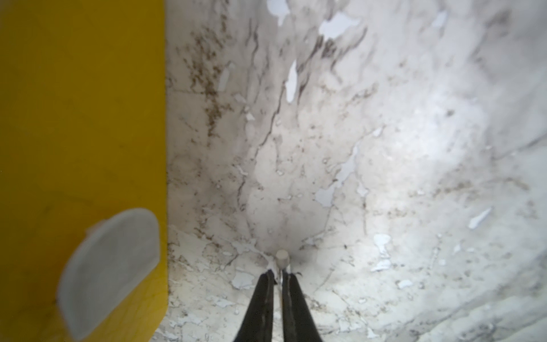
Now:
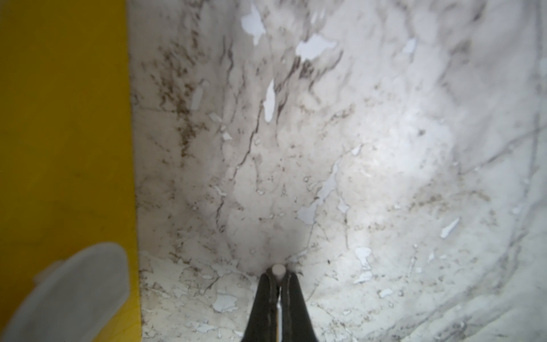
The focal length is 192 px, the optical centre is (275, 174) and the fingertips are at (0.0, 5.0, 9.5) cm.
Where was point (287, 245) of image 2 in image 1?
[304, 227]
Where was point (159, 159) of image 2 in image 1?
[188, 138]
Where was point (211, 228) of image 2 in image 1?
[233, 207]
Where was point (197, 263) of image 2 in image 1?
[218, 239]
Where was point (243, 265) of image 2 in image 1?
[261, 244]
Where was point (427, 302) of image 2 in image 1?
[450, 298]
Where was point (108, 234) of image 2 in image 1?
[143, 202]
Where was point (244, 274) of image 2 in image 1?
[261, 253]
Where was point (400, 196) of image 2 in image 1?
[424, 182]
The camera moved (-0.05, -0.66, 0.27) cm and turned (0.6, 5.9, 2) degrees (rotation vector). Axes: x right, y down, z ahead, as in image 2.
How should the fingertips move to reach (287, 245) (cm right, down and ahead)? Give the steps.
In image 1: (304, 227)
Lens distortion: small
With the camera's turn undone = (304, 227) rotated by (-0.6, -5.9, -2) degrees = (286, 228)
Shift in y = 228 − 245 = -17 px
Pixels from centre = 228 − 174 = 54 px
Depth = (focal length × move down − pixels from centre × move ahead) / shift = (192 × (-0.66) − 54 × 0.27) / (-17) = (-126.72 − 14.58) / (-17) = -141.3 / (-17) = 8.3 cm
Right of the camera ≈ 0.5 cm
Down from the camera ≈ 2.9 cm
From the fingertips = (right, down, depth) − fingertips = (0.5, 2.9, 8.3) − (0.0, 5.0, 9.5) = (0.5, -2.1, -1.2) cm
Would closing now pinch that exact spot? no
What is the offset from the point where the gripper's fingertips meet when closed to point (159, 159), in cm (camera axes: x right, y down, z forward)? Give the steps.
In image 1: (188, 138)
Lens distortion: small, but non-square pixels can throw off triangulation
Depth by eye ≈ 7.7 cm
Right of the camera = (x − centre x) × depth / focal length = (159 − 275) × 7.7 / 192 = -4.7 cm
Down from the camera = (y − centre y) × depth / focal length = (159 − 174) × 7.7 / 192 = -0.6 cm
From the fingertips = (right, down, depth) − fingertips = (-4.7, -0.6, 7.7) − (0.0, 5.0, 9.5) = (-4.7, -5.6, -1.8) cm
Would closing now pinch that exact spot? no
